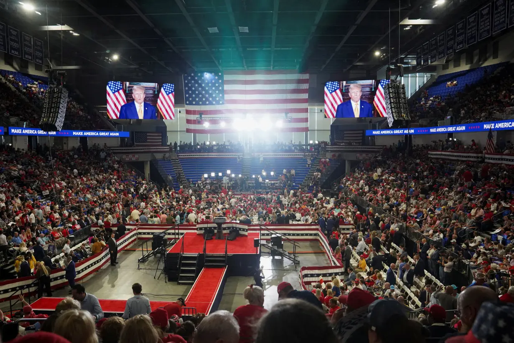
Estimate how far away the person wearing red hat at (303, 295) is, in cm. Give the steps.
Endpoints: (277, 291), (321, 302)
Physical size ≈ 36.4 cm
Size in pixels = √((321 − 277)² + (302 − 291)²) = 45 px
Focal length ≈ 370 px
Depth = focal length × physical size ÷ size in pixels = 370 × 36.4 ÷ 45 = 299.3 cm
